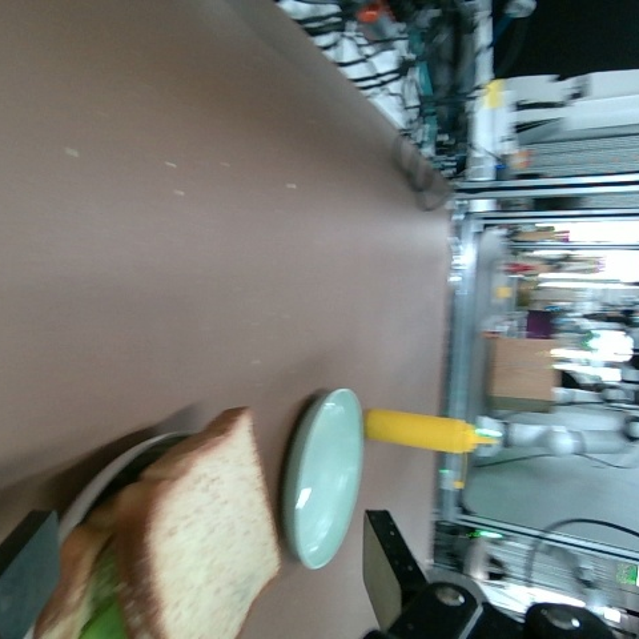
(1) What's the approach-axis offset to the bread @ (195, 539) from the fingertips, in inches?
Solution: 4.1
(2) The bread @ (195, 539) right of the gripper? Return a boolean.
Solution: False
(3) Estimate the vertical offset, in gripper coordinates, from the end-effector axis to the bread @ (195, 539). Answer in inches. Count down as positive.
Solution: 2.4
